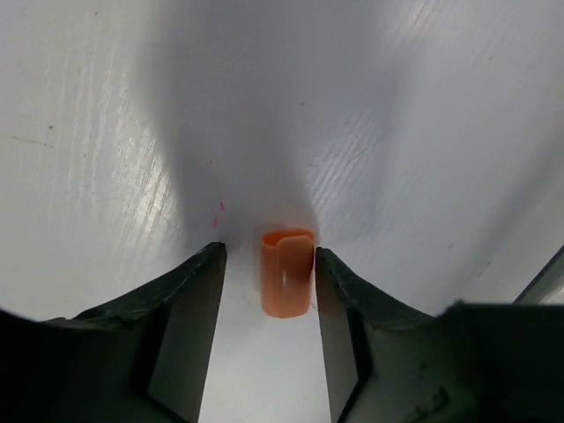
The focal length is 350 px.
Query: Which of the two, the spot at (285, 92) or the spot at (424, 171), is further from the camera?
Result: the spot at (424, 171)
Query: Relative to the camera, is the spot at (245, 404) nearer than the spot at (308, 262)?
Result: no
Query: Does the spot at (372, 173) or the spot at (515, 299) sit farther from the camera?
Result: the spot at (515, 299)
